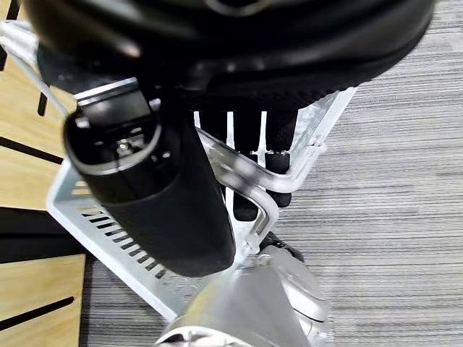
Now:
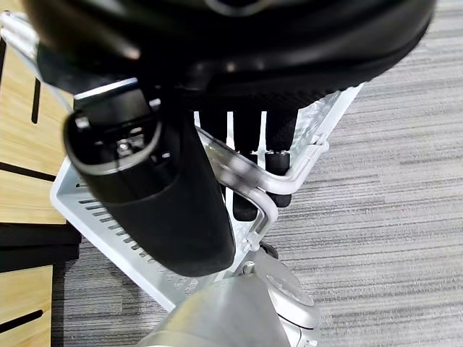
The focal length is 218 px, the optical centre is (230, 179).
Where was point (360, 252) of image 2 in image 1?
[388, 265]
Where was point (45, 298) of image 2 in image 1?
[78, 285]
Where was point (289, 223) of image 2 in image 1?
[316, 230]
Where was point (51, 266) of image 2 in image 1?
[83, 255]
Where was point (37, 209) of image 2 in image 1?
hidden
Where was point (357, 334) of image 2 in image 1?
[379, 346]
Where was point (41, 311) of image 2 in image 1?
[72, 298]
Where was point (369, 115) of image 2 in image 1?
[405, 124]
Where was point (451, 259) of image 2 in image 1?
out of view
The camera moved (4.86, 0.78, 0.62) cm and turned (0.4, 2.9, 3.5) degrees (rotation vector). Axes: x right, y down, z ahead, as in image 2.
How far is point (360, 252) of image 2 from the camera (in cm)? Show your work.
Same point in image 1: (388, 265)
Lens distortion: small
Corrected for the turn = (388, 265) rotated by (-0.4, -2.9, -3.5) degrees = (377, 255)
Shift in x = 377 − 360 = 17 px
Pixels from centre = 377 − 230 = 147 px
Depth = (focal length × move right − pixels from centre × move ahead) ÷ shift = (218 × 4.86 − 147 × 0.62) ÷ 17 = (1059.48 − 91.14) ÷ 17 = 968.34 ÷ 17 = 57.0 cm
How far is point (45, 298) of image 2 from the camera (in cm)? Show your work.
Same point in image 1: (78, 285)
Lens distortion: small
Corrected for the turn = (78, 285) rotated by (-0.4, -2.9, -3.5) degrees = (68, 301)
Shift in x = 68 − 45 = 23 px
Pixels from centre = 68 − 230 = -162 px
Depth = (focal length × move right − pixels from centre × move ahead) ÷ shift = (218 × 4.86 − (-162) × 0.62) ÷ 23 = (1059.48 − (-100.44)) ÷ 23 = 1159.92 ÷ 23 = 50.4 cm
